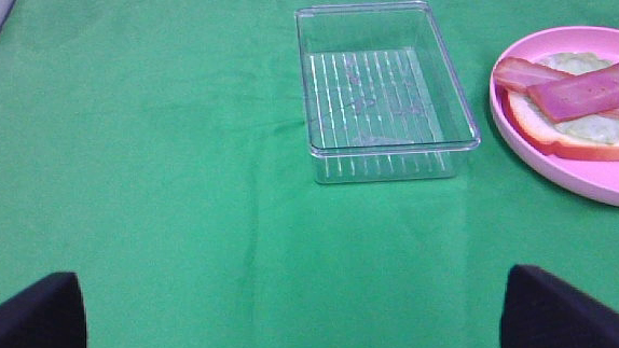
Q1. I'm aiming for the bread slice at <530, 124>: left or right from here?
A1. Horizontally, the bread slice at <530, 124> is offset from the gripper to the right.

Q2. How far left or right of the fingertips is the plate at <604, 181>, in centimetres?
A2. Measured sideways from the fingers, the position of the plate at <604, 181> is 25.9 centimetres right.

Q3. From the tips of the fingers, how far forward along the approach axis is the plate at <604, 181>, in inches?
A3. Projected onto the approach axis, the distance from the fingertips to the plate at <604, 181> comes to 11.8 inches.

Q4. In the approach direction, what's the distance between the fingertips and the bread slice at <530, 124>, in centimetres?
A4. Projected onto the approach axis, the distance from the fingertips to the bread slice at <530, 124> comes to 33.5 centimetres.

